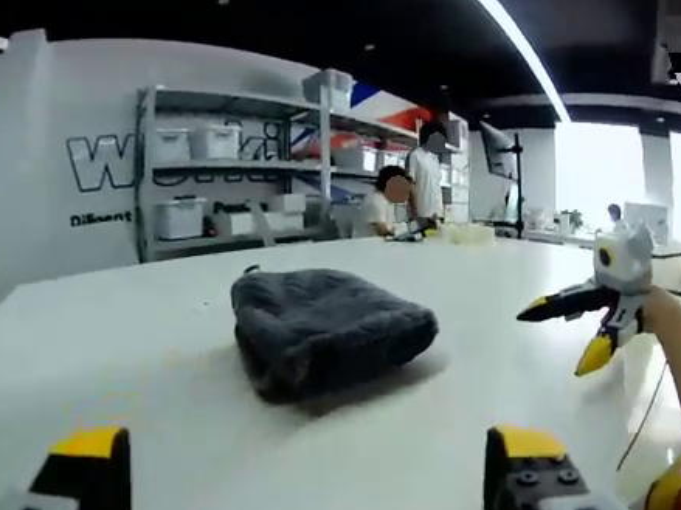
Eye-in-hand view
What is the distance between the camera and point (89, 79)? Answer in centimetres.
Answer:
about 168 centimetres
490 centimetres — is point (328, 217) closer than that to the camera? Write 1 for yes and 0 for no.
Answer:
1
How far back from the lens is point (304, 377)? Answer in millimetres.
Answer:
about 259 millimetres
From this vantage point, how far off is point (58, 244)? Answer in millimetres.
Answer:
about 1664 millimetres
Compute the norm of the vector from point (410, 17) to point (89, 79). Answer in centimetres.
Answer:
about 342 centimetres
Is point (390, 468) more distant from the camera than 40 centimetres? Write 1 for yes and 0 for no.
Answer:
0
